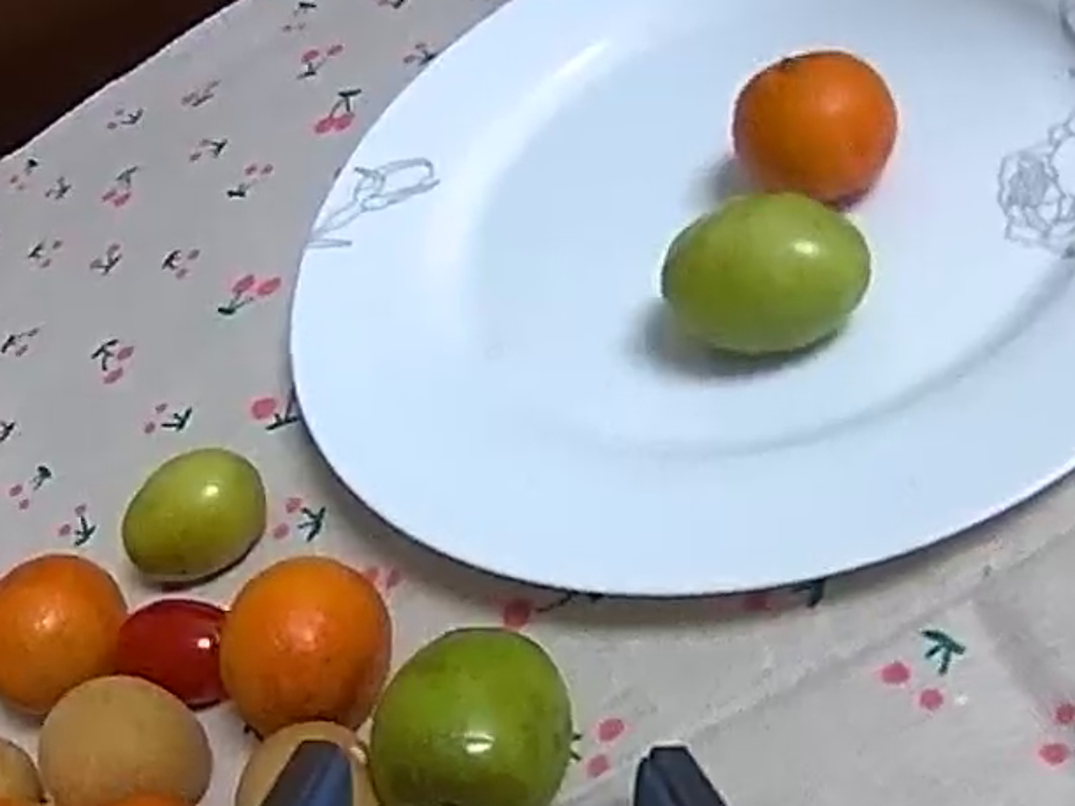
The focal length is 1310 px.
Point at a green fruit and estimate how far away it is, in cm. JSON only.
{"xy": [465, 748], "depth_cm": 18.4}
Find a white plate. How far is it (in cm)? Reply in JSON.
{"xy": [1072, 208], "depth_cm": 21.9}
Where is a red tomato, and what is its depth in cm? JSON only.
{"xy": [171, 637], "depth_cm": 23.9}
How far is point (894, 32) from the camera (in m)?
0.269
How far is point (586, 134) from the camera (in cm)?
29.3
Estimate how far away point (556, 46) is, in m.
0.312
